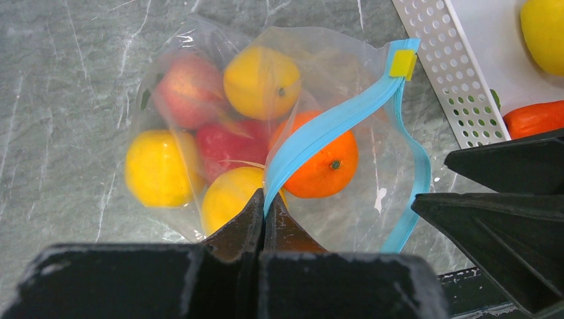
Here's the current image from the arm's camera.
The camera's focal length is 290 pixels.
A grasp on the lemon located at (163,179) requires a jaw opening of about 2.5 in.
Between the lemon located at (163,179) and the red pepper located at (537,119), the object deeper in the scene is the red pepper.
